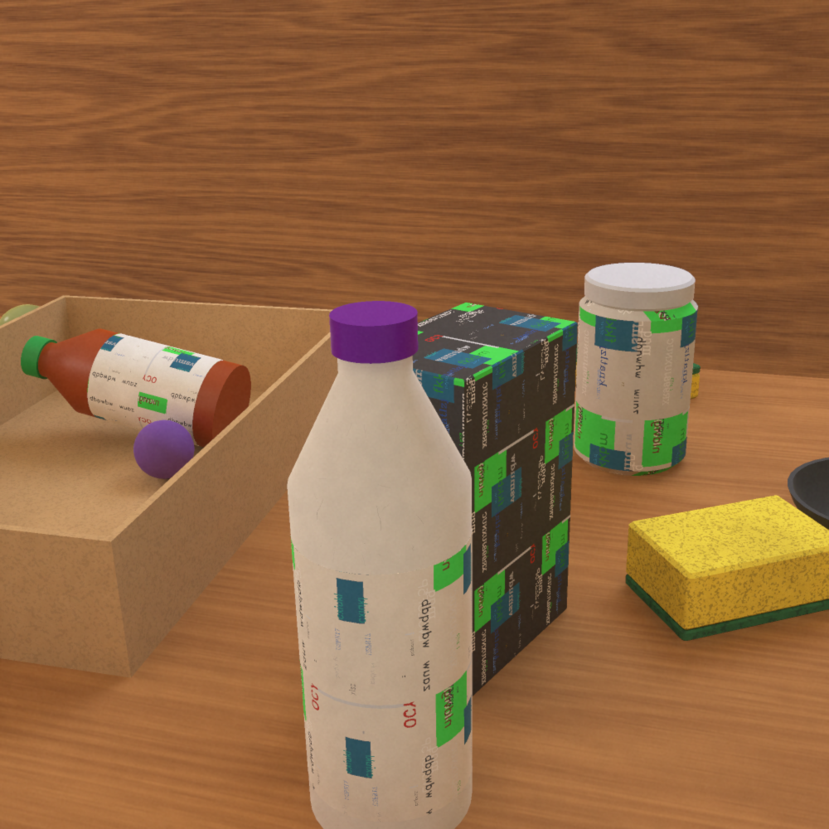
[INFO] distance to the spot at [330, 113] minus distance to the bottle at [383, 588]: 28 inches
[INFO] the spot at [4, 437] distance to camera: 31 inches
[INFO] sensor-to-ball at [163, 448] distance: 27 inches
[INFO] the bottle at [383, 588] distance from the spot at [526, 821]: 5 inches
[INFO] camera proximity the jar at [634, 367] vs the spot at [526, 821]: The spot at [526, 821]
